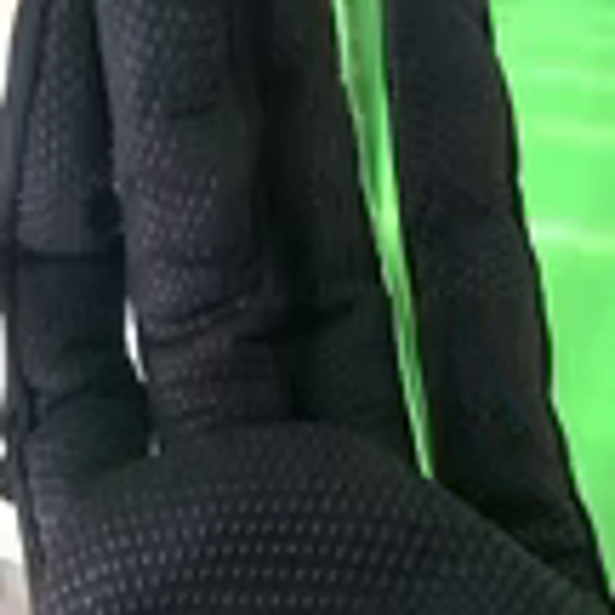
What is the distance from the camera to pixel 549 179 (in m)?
1.202

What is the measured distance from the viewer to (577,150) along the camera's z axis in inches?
46.45

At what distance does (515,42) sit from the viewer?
1164mm

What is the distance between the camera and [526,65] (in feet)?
3.833
